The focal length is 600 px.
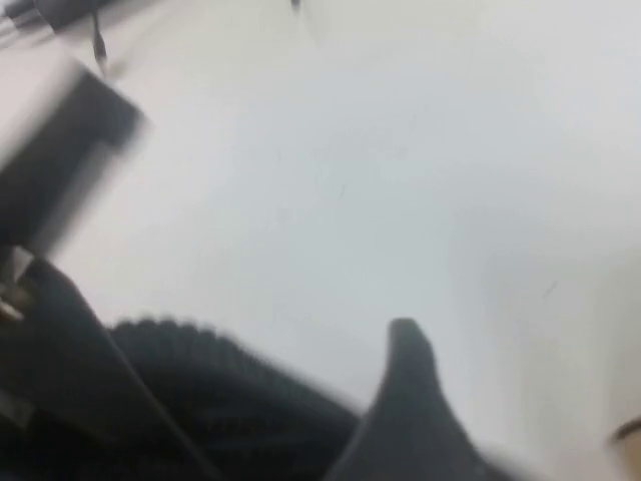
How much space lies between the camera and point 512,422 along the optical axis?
15.48 inches

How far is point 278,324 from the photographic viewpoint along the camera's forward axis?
452mm

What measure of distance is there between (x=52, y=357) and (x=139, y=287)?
0.367m

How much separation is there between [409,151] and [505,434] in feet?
0.756

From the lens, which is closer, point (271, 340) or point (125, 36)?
point (271, 340)

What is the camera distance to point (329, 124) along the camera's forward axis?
0.525 meters

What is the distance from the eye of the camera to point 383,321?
1.439ft

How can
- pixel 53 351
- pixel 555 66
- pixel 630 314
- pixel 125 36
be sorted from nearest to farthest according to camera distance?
pixel 53 351 < pixel 630 314 < pixel 555 66 < pixel 125 36

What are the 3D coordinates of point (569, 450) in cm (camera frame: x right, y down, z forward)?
(16.1, 12.7, 38.0)

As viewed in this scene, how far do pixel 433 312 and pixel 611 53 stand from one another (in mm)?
266

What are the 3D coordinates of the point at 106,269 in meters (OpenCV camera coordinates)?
(-0.169, 0.018, 0.497)

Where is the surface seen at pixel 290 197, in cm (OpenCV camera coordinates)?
(-1.8, -4.1, 50.0)

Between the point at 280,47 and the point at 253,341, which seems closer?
the point at 253,341

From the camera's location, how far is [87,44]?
602mm

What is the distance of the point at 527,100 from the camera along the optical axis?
0.495m

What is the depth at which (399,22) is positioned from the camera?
55.9cm

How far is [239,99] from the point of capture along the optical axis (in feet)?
1.808

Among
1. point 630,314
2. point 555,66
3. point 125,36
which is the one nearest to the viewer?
point 630,314

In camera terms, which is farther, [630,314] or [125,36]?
[125,36]

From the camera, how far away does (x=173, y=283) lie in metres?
0.482

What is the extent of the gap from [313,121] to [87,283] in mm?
234

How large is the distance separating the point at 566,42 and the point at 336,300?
0.964ft

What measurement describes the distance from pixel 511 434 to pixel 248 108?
34.5 centimetres
